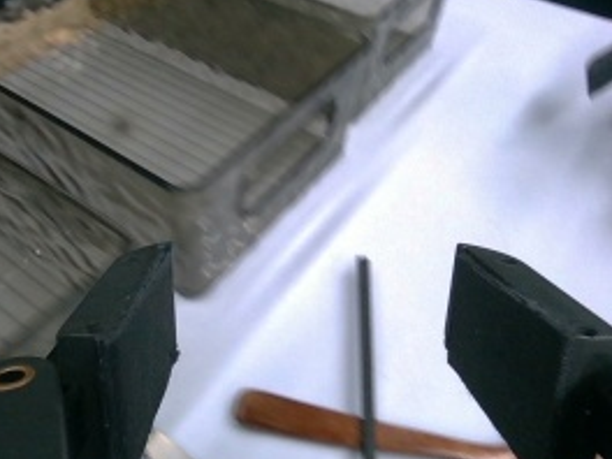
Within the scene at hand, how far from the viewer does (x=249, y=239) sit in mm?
263

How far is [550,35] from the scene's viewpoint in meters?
0.469

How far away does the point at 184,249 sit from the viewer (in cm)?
21.9

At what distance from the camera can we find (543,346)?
0.074 m

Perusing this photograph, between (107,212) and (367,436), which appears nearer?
(367,436)

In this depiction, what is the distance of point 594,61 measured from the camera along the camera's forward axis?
332 mm

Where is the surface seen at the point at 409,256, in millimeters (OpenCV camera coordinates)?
(57, 15, 284)

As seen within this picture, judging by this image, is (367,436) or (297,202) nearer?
(367,436)

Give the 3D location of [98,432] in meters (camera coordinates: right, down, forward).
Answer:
(-0.030, 0.029, 0.068)

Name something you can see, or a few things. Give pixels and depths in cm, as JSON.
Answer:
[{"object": "black chopstick", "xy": [367, 365], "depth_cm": 23.3}, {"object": "spoon", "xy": [381, 434], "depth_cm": 20.9}, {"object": "bins", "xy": [265, 144], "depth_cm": 21.9}]

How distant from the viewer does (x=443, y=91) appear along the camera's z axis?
15.54 inches

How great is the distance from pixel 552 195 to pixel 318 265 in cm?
16.5

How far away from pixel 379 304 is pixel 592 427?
18.7cm

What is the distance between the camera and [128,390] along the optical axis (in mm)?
71

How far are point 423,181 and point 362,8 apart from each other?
211 millimetres

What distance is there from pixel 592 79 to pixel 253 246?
9.54 inches

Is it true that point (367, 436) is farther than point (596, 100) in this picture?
No

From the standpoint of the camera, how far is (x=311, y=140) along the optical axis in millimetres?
304
